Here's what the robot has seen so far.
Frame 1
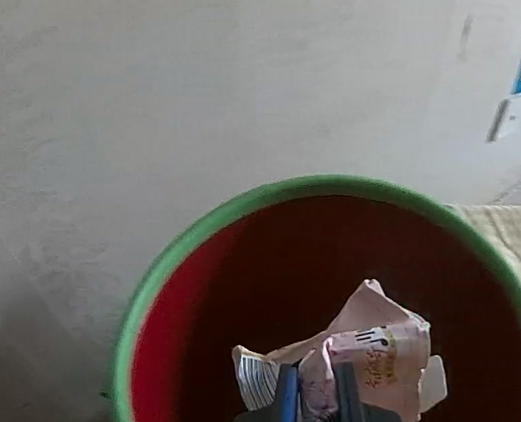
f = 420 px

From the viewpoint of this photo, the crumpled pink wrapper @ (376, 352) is 11.9 cm away.
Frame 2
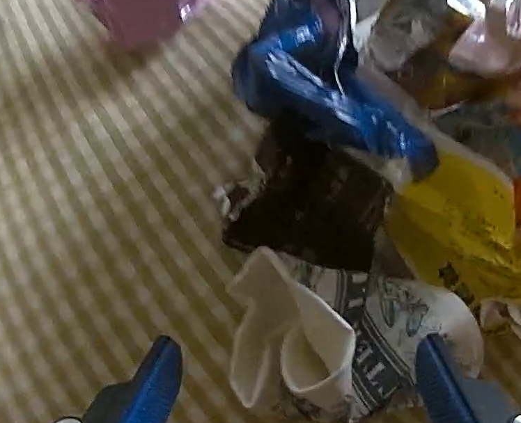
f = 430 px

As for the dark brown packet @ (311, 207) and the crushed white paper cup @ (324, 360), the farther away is the dark brown packet.
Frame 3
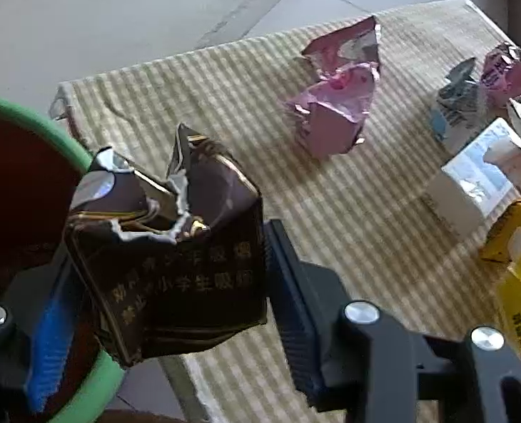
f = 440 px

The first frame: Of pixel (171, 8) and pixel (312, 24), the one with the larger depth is pixel (312, 24).
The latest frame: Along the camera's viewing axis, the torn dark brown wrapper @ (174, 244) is 9.9 cm out.
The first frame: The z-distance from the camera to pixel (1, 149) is 24.2 cm.
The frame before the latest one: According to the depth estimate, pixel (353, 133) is 10.5 cm from the camera.
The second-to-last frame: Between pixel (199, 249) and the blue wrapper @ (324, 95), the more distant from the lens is pixel (199, 249).
